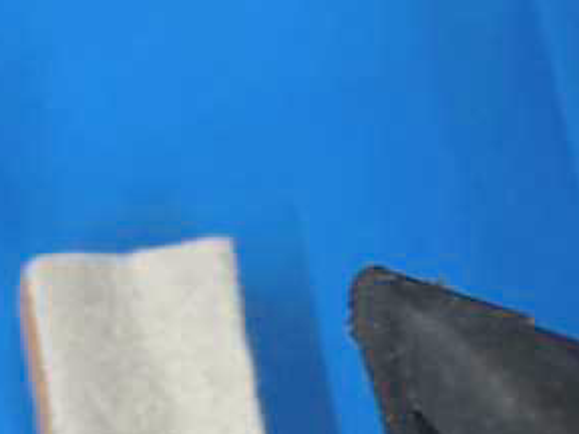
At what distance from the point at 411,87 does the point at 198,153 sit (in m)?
0.072

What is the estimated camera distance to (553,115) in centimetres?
41.7

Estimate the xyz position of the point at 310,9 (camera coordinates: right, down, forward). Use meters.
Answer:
(0.007, -0.067, 0.422)

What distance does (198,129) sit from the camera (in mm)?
395

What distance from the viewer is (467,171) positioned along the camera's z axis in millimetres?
403

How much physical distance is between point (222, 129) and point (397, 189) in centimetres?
5.6

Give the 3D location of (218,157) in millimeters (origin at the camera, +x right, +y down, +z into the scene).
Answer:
(-21, -18, 392)

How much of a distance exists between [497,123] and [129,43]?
0.383ft

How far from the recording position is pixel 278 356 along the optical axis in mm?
365

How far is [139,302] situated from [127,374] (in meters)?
0.021

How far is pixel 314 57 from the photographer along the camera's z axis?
16.29 inches

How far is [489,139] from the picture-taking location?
1.341 feet

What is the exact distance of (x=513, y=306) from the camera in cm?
38.4

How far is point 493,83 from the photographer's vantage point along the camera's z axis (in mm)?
419

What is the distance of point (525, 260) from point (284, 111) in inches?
3.33

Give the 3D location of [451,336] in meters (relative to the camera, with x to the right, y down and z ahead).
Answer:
(0.015, 0.011, 0.120)

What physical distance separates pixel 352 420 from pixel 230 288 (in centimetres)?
5.1

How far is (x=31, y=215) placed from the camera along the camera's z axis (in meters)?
0.374
